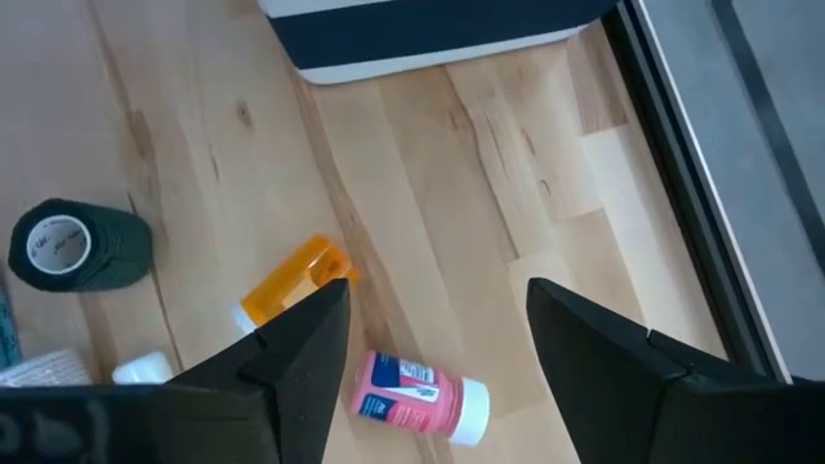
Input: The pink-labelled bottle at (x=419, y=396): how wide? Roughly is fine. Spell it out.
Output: Four centimetres.
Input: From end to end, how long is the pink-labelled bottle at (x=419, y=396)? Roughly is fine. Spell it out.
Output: Eight centimetres.
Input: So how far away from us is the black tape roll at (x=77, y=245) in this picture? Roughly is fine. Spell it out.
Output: Twenty-three centimetres.
